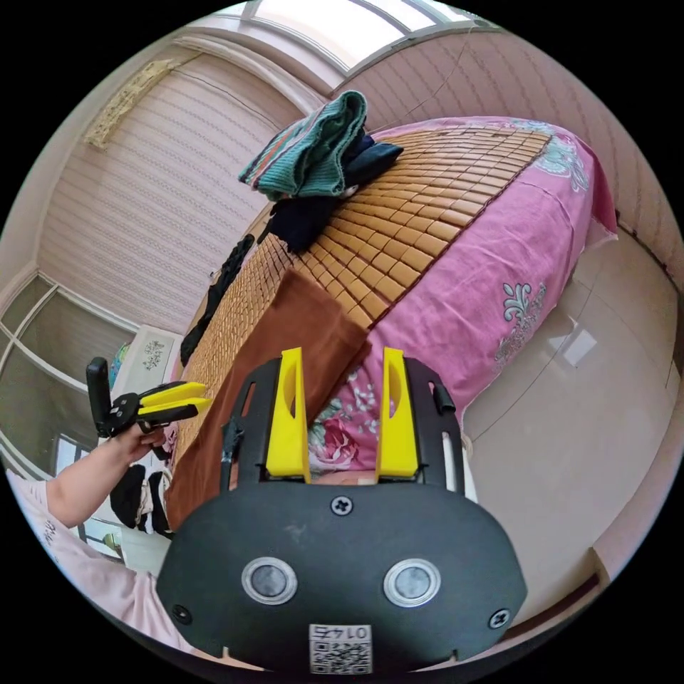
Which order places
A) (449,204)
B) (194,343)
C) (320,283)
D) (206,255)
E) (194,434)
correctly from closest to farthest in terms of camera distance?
(449,204) → (320,283) → (194,434) → (194,343) → (206,255)

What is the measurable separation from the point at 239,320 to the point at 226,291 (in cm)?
50.4

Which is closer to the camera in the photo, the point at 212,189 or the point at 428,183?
the point at 428,183

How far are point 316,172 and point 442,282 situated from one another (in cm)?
32.5

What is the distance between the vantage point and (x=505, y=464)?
38.7cm

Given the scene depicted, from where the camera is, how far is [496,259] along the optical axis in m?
0.14

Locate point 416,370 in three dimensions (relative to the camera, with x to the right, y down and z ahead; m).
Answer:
(0.036, 0.011, 0.095)

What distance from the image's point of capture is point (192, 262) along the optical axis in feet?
4.84

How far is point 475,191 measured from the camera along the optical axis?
0.553 ft

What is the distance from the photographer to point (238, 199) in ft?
4.31

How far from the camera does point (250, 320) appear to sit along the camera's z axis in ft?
1.53

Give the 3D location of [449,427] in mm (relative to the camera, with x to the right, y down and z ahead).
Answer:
(43, 31, 70)

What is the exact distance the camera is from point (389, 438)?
0.07 m

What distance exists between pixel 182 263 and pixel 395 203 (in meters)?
2.08

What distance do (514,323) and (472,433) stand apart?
48.1 cm

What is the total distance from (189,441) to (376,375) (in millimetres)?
775

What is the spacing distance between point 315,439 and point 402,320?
6.27 inches

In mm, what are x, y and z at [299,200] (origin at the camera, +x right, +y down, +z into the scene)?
(-90, -305, 339)

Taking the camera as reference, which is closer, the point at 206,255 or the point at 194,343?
the point at 194,343

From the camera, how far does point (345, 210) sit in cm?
35.2

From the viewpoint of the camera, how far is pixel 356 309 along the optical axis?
0.759 ft

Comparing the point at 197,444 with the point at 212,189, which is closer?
the point at 197,444

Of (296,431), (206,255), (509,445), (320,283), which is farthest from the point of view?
(206,255)
